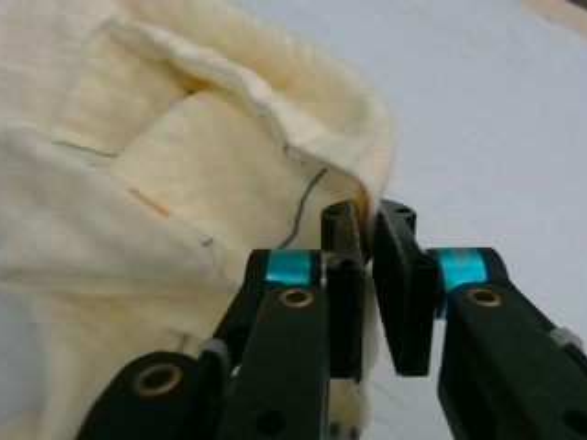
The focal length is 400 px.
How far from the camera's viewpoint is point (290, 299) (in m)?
0.071

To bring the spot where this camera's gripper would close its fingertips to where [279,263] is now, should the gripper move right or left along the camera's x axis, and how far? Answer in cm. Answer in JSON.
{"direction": "left", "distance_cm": 2.0}

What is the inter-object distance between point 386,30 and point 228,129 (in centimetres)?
13.4

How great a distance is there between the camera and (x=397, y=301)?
8.1cm

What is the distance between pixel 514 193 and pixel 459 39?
11.3 centimetres

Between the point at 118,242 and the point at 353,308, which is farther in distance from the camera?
the point at 118,242

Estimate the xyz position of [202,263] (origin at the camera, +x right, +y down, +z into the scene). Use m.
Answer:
(-0.027, 0.013, 0.124)

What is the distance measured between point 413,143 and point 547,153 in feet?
0.245

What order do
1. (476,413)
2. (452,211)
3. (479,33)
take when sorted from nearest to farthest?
(476,413) → (452,211) → (479,33)

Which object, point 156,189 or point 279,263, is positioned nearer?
point 279,263

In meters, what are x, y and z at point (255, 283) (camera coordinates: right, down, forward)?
(-0.007, 0.013, 0.080)

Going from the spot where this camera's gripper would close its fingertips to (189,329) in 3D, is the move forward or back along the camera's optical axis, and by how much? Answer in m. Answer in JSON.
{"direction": "forward", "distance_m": 0.020}

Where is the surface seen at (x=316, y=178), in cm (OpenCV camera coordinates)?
(0.9, -1.6, 15.2)

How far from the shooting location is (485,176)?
0.191 m

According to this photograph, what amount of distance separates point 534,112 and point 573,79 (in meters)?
0.048

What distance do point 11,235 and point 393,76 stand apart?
19.0cm

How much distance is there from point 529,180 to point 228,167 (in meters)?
0.148

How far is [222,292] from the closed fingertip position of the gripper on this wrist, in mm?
48

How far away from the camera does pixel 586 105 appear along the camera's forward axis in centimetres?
22.3

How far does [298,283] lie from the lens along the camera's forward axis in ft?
0.264

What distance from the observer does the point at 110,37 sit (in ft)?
0.635

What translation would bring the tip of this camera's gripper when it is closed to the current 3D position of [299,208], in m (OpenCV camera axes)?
(-0.014, -0.011, 0.043)

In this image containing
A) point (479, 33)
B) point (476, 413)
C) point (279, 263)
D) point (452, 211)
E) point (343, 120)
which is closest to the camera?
point (476, 413)

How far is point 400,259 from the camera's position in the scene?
79 millimetres

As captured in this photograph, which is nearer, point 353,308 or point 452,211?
point 353,308

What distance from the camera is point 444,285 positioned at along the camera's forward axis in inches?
3.00

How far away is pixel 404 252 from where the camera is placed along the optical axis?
0.265 ft
